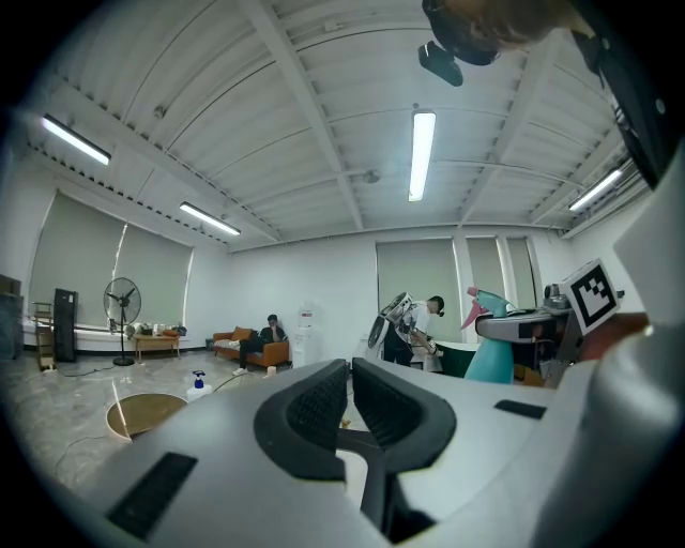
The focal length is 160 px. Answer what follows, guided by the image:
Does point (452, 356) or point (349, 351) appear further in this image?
point (349, 351)

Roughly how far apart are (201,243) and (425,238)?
511.2 centimetres

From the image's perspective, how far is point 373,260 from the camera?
2.981 meters

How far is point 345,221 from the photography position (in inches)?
117.94

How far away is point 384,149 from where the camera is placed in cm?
146.9

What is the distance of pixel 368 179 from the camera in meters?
1.521

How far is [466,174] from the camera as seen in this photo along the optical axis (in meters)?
1.644

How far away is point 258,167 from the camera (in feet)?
5.440

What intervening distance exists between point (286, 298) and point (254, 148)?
2664 mm

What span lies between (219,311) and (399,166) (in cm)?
486.9

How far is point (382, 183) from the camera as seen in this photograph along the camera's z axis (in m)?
2.018

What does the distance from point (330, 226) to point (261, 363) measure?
2853 mm

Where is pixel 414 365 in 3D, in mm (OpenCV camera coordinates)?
(1002, 1282, 2023)

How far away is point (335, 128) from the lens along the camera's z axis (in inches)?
49.26

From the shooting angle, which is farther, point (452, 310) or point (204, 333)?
point (204, 333)

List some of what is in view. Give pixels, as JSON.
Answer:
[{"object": "bottle", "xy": [489, 352]}]

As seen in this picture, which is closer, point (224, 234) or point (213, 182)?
point (213, 182)

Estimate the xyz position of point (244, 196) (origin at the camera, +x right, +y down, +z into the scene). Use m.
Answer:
(-1.567, -1.249, 2.160)
